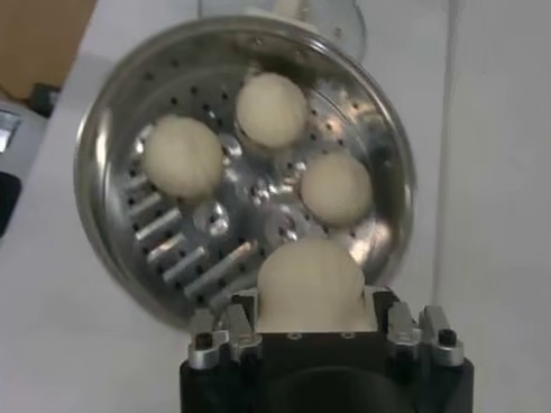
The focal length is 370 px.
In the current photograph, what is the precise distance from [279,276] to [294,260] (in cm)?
1.3

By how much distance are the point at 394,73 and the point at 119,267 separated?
0.531 metres

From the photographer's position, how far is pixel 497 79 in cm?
64.2

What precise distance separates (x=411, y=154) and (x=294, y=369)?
0.258 metres

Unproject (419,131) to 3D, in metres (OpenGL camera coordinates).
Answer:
(0.236, 0.122, -0.599)

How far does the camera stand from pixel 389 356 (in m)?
0.146

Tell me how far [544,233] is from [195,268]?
57.1 cm

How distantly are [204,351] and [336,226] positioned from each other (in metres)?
0.252

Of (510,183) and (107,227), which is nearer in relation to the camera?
(107,227)

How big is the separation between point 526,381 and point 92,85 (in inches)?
30.39

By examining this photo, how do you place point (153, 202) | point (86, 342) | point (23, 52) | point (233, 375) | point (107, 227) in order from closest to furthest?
point (233, 375), point (107, 227), point (153, 202), point (86, 342), point (23, 52)

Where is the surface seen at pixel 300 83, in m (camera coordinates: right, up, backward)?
(0.028, 0.138, -0.418)

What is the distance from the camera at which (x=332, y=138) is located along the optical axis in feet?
1.368

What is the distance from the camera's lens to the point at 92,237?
0.281m

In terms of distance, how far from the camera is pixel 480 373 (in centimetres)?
51.1

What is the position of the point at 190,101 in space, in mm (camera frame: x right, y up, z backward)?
(-90, 111, -401)

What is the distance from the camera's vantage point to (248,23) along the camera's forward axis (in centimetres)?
35.7

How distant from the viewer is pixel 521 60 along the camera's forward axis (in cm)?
66.4

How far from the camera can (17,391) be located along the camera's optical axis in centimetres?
42.8

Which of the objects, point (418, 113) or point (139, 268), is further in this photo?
point (418, 113)

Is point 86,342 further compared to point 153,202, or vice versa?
point 86,342

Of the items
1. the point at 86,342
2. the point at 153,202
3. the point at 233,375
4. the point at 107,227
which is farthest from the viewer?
the point at 86,342

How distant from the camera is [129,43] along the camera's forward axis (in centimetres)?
58.0
